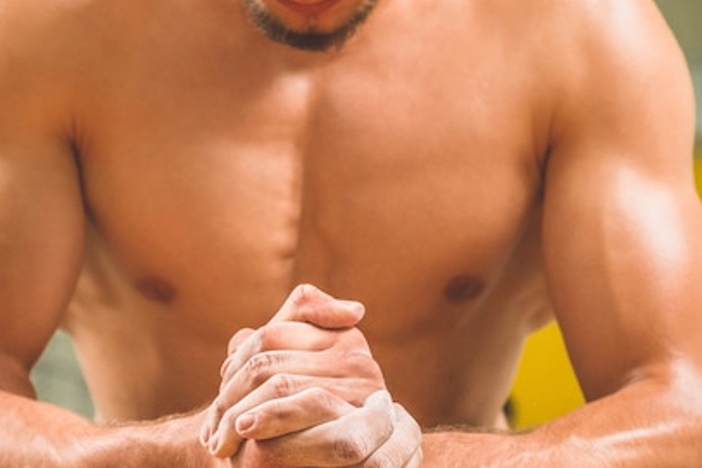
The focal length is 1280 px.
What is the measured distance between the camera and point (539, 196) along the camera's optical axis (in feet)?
4.14

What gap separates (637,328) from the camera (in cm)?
114

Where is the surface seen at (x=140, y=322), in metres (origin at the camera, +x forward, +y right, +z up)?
(1.28, -0.21, -0.09)

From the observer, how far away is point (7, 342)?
3.72 feet

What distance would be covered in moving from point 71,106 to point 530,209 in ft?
1.50

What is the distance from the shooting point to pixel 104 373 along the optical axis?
1349 millimetres

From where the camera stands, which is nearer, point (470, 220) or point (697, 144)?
point (470, 220)

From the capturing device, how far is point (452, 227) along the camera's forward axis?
124 centimetres

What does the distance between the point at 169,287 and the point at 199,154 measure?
13cm

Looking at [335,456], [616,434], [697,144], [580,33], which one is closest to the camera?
[335,456]

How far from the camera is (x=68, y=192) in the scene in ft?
3.91

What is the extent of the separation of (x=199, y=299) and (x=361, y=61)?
29 cm

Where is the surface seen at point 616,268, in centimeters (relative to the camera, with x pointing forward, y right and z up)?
(115, 24, -3)

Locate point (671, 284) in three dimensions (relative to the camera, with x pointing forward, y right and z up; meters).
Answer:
(1.14, 0.28, -0.04)

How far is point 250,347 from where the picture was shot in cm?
86

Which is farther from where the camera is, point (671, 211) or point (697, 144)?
point (697, 144)

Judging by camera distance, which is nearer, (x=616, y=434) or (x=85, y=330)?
(x=616, y=434)

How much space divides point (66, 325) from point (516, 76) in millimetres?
545

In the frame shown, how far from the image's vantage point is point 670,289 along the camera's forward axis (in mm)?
1140

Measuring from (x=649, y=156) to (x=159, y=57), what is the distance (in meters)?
0.48

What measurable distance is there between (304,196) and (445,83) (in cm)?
18

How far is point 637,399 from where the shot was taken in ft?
3.56

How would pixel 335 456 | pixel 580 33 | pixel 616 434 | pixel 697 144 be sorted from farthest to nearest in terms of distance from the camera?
1. pixel 697 144
2. pixel 580 33
3. pixel 616 434
4. pixel 335 456
